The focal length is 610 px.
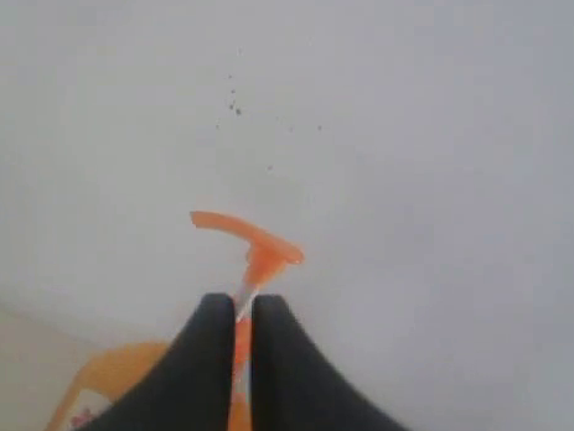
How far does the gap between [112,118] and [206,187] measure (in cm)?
12.2

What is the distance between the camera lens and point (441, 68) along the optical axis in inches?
25.11

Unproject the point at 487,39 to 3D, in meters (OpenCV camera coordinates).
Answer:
(0.204, -0.180, 0.633)

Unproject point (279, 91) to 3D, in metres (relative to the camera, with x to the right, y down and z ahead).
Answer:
(-0.008, -0.129, 0.629)

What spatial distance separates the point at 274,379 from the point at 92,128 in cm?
58.5

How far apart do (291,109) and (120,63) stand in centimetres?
18.1

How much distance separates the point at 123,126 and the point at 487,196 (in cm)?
40.1

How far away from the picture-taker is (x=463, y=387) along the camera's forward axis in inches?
30.02

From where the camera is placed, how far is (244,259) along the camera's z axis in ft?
2.263

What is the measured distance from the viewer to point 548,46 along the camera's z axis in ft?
2.112

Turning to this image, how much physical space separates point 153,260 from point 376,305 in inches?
10.25

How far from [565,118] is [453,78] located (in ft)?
0.435

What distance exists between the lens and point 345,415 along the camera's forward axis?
0.075 meters

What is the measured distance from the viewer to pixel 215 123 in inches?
24.94

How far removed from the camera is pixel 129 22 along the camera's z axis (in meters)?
0.595

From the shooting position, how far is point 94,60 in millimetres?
602

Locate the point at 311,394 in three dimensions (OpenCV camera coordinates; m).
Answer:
(0.003, 0.023, 0.080)

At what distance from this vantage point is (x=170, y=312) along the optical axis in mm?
696
